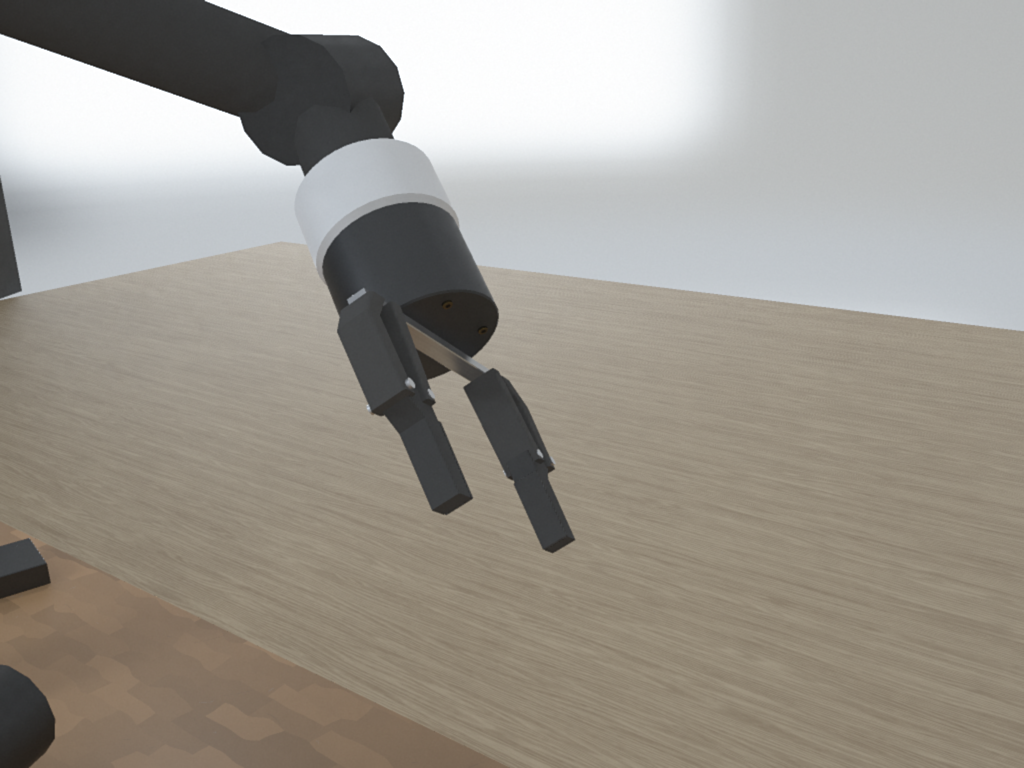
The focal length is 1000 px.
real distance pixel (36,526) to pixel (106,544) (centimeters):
27
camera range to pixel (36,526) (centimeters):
274
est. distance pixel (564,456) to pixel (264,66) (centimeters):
263
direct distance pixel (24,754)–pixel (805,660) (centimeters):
173
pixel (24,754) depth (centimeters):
56
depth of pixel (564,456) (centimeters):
309
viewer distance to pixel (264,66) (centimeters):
51
